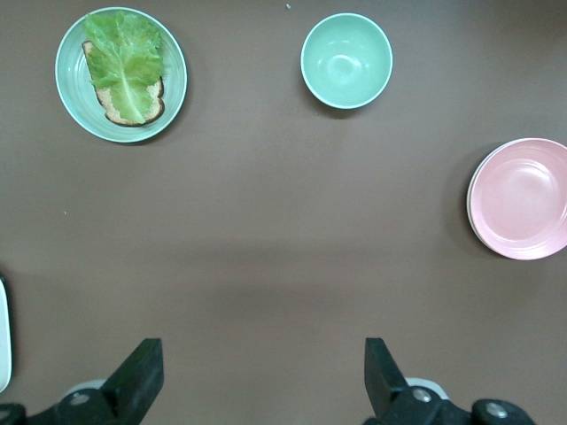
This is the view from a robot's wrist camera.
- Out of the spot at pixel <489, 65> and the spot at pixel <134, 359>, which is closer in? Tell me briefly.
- The spot at pixel <134, 359> is nearer.
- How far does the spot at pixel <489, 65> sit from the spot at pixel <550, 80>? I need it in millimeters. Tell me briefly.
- Around 104 mm.
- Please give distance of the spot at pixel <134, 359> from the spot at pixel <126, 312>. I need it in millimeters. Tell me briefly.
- Around 525 mm, point to point.
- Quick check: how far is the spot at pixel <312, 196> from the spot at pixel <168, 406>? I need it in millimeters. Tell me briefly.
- I get 458 mm.
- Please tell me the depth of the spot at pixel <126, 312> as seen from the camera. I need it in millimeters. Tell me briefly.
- Roughly 592 mm.
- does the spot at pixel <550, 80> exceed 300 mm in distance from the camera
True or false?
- true
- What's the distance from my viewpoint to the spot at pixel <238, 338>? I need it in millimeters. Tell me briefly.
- Looks like 600 mm.
